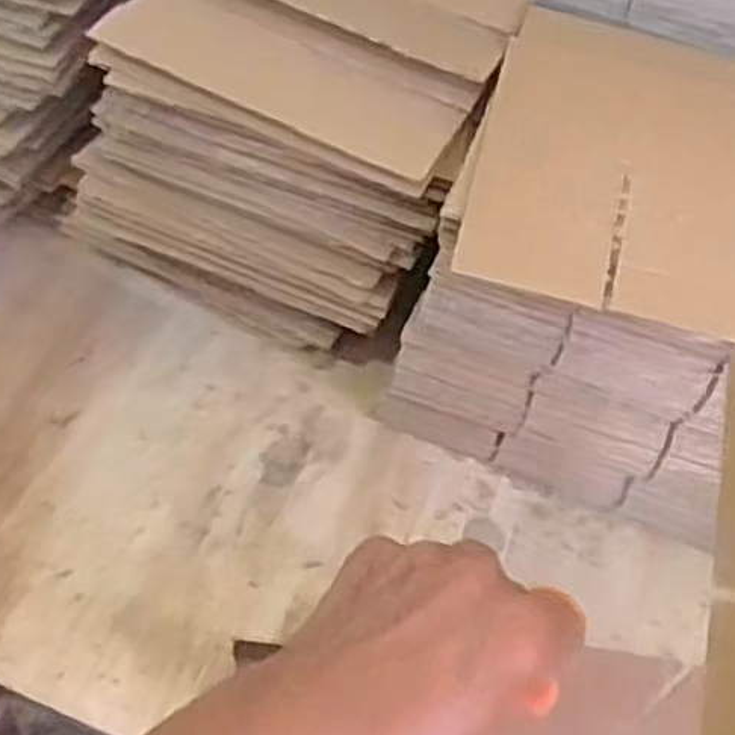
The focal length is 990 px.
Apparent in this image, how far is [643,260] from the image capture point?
490 mm

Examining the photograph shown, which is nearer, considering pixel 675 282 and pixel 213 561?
pixel 675 282

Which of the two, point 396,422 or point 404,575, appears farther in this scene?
point 396,422

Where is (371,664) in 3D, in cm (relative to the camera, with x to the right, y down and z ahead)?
(0.1, 8.5, 29.0)

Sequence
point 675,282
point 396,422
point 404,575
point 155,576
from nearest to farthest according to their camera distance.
point 404,575 < point 675,282 < point 155,576 < point 396,422

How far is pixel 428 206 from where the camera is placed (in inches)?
20.82

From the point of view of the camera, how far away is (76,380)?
2.028 ft

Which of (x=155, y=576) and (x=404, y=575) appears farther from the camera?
(x=155, y=576)

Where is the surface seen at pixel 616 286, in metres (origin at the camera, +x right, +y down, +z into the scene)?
(0.120, -0.039, 0.479)

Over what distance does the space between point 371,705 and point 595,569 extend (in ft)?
1.049

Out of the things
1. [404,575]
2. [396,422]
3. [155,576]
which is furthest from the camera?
[396,422]

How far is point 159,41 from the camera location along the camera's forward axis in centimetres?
52.4

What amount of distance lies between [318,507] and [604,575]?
168 mm

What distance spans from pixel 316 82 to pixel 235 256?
11.0cm

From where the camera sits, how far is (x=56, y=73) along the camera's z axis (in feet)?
1.889

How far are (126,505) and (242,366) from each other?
11.7 centimetres

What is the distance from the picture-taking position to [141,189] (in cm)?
57.1

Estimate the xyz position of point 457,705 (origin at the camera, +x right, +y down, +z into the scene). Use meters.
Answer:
(0.025, 0.094, 0.283)

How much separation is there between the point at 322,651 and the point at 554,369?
0.274m

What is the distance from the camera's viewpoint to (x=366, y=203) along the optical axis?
0.537m

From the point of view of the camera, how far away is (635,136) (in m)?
0.538

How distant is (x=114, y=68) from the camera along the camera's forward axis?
1.730ft

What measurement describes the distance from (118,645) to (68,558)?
0.055 m
